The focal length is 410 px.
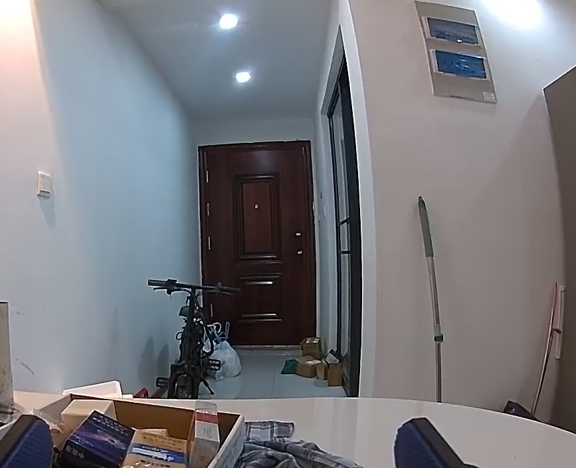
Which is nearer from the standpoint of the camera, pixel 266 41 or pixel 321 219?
pixel 266 41

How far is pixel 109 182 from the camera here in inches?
79.17

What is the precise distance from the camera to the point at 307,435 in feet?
1.530

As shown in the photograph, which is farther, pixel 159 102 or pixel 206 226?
pixel 206 226

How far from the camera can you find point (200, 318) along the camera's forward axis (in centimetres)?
258.1

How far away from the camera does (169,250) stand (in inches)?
123.13

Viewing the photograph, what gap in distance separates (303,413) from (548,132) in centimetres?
182.8

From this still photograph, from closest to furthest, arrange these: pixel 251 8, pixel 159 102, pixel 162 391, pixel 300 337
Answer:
pixel 251 8, pixel 162 391, pixel 159 102, pixel 300 337

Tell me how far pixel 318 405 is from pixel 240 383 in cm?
259.9

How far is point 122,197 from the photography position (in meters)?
2.197

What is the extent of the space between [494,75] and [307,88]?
6.915 feet

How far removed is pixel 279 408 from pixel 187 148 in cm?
363.7

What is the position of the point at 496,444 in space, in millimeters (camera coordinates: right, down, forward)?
(268, 239, 406)

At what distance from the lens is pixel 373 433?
1.544 ft

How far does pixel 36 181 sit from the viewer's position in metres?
1.316

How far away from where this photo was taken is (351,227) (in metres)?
2.703

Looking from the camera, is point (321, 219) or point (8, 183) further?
point (321, 219)

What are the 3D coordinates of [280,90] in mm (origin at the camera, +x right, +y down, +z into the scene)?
(-31, -1324, 3618)

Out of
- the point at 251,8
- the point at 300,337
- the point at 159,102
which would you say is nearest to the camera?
the point at 251,8

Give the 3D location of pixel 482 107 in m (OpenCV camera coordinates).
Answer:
(0.888, -0.592, 1.640)

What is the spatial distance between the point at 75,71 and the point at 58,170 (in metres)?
0.525

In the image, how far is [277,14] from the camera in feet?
7.598

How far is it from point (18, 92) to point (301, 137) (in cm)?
340.2
